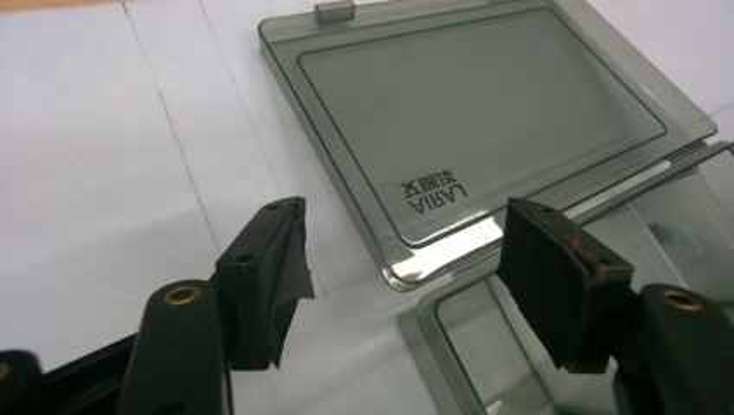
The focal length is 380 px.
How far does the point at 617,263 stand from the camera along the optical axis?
0.225ft

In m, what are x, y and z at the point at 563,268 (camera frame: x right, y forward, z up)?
(0.039, 0.074, -0.012)

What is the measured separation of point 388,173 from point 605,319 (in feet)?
0.369

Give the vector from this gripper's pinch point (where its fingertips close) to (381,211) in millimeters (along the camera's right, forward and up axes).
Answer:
(-3, 49, 6)

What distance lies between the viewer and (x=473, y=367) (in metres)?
0.151

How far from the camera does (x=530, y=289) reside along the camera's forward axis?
0.086m

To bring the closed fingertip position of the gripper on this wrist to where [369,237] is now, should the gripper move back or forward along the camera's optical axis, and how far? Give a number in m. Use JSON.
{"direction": "forward", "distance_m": 0.044}

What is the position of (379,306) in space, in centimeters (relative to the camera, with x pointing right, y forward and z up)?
(0.5, 15.0, -4.0)

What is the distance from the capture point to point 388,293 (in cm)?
15.4

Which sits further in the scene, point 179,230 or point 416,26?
point 416,26

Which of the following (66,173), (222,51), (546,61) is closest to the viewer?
(66,173)

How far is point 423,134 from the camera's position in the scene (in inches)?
7.27

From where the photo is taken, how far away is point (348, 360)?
0.140 meters

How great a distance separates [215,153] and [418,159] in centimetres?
9.0

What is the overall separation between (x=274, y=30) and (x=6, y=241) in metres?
0.134

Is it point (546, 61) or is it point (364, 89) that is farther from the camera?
point (546, 61)

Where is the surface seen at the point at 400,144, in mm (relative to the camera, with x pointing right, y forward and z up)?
(16, 179, 30)

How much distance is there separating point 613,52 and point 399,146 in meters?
0.186

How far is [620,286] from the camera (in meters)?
0.068

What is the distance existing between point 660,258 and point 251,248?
6.10 inches

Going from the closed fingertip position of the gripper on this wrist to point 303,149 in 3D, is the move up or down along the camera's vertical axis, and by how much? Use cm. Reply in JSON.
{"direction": "up", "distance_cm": 3.3}

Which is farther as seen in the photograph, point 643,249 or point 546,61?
point 546,61

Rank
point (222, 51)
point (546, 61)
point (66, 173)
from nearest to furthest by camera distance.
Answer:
point (66, 173)
point (222, 51)
point (546, 61)

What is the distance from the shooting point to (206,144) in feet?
0.505

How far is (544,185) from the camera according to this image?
190 mm

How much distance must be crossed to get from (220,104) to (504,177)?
0.137 metres

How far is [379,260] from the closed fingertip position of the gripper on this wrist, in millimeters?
44
